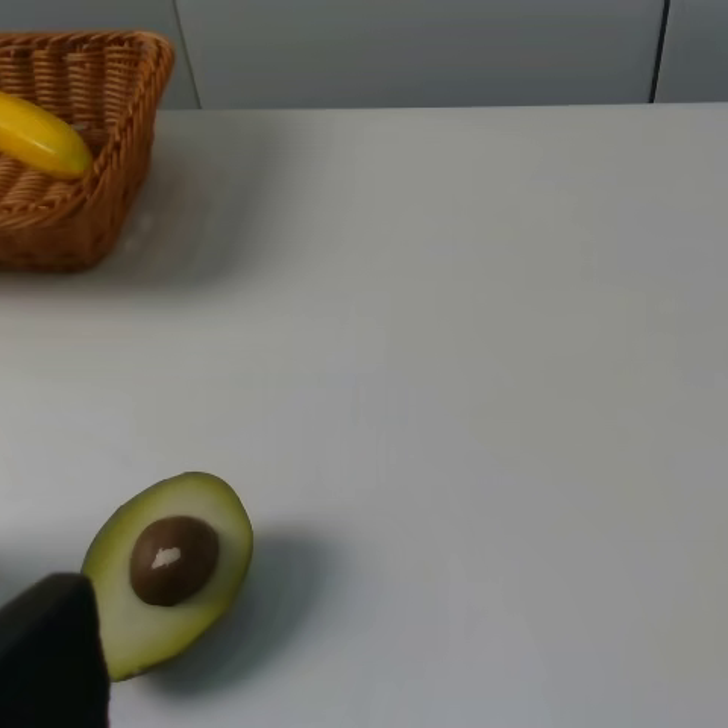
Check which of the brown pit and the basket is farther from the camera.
the basket
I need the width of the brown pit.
Maybe 1.4 inches.
